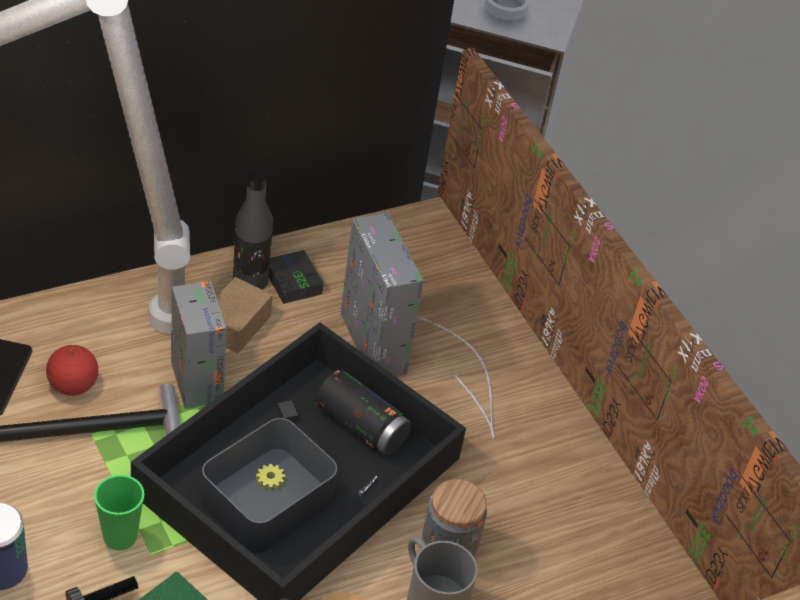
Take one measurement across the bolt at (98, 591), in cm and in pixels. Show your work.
Actual span ≈ 9.9 cm
Edge pixels: (66, 598), (137, 584)
Span in pixels = √((137 − 66)² + (598 − 584)²) = 72 px
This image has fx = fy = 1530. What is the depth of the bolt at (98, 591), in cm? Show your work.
Depth = focal length × actual span ÷ span in pixels = 1530 × 9.9 ÷ 72 = 210.4 cm
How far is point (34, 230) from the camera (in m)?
2.54
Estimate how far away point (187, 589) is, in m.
2.10
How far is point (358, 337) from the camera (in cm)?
247.5
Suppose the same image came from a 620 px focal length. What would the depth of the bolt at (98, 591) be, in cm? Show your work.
Depth = focal length × actual span ÷ span in pixels = 620 × 9.9 ÷ 72 = 85.2 cm
